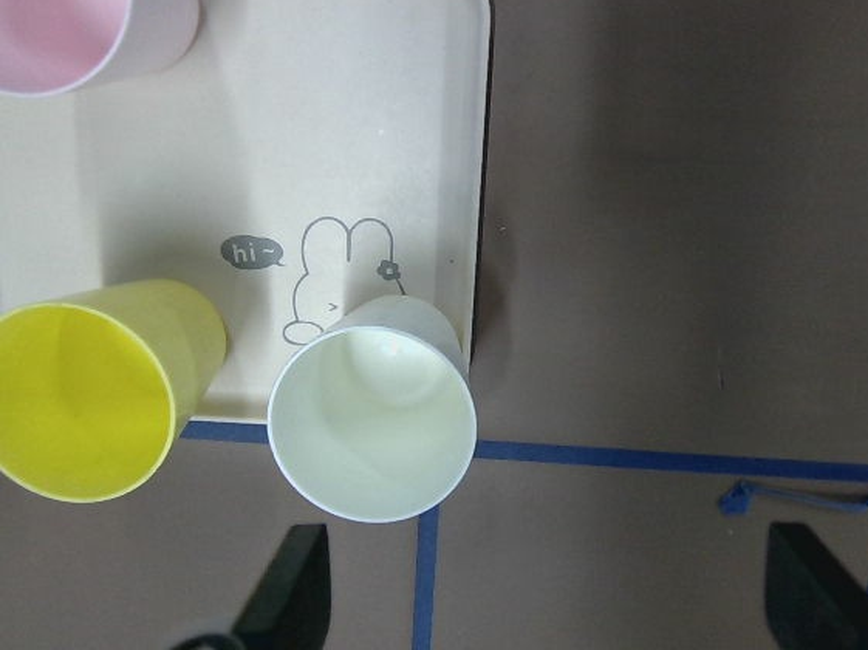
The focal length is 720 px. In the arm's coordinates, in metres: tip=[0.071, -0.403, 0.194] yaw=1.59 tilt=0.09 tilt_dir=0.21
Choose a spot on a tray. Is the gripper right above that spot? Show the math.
Tray: at (310, 141)
Going straight down, the gripper lands at: (520, 323)
Error right in the picture ≈ -0.091 m
Error up in the picture ≈ 0.088 m
Picture right, in the arm's axes = (cos(yaw), sin(yaw)) = (cos(1.59), sin(1.59)) = (-0.019, 1.000)
Picture up, in the arm's axes = (-sin(yaw), cos(yaw)) = (-1.000, -0.019)
Move = error right × picture right + error up × picture up = -0.091 × (-0.019, 1.000) + 0.088 × (-1.000, -0.019) = (-0.086, -0.093) m
Goal = tip + move = (0.071, -0.403) + (-0.086, -0.093) = (-0.015, -0.496) m
Distance to move = √((-0.086)² + (-0.093)²) = 0.127 m
Lined up (within 0.02 m)? 0.127 ≥ 0.02, so no
